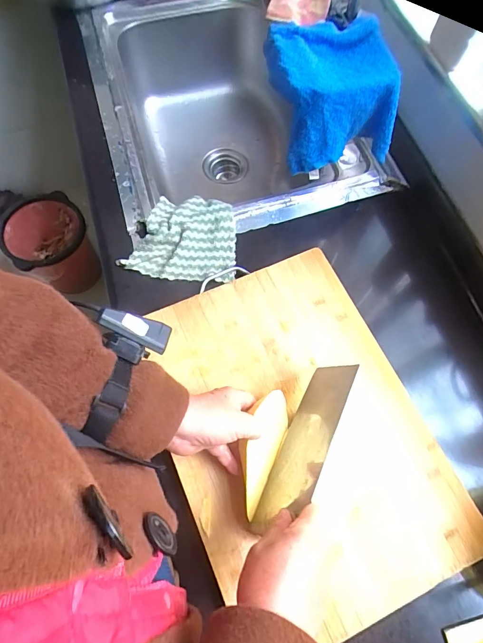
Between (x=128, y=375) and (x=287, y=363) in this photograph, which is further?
(x=287, y=363)

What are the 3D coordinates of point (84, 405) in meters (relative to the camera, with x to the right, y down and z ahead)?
(-0.133, 0.071, 0.317)

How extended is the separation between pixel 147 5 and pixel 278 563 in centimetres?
106.9

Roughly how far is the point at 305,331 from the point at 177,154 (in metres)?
0.77

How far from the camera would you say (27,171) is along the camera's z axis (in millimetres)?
1384

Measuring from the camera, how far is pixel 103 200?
668 millimetres

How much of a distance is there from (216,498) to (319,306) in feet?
0.96

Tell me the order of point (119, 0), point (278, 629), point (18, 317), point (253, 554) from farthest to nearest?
point (119, 0)
point (253, 554)
point (18, 317)
point (278, 629)

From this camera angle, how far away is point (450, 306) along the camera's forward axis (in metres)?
0.89

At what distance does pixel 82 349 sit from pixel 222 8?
95.0 centimetres

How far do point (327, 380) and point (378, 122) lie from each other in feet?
1.28

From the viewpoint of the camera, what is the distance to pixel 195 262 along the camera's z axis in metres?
0.59

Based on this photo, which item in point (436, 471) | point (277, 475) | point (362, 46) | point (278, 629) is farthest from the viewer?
point (362, 46)

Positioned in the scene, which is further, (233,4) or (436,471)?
(233,4)

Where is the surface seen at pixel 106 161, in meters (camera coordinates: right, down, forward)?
(-0.240, -0.285, 0.670)

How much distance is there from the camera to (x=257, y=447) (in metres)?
0.43

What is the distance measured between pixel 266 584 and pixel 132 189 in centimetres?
58.3

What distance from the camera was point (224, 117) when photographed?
947 millimetres

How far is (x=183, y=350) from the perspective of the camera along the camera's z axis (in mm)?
519

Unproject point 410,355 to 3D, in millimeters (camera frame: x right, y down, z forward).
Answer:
(452, 92, 1005)

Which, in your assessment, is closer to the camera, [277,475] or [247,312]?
[277,475]

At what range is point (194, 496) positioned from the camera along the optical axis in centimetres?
45.1

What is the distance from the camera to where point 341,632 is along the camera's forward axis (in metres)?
0.41
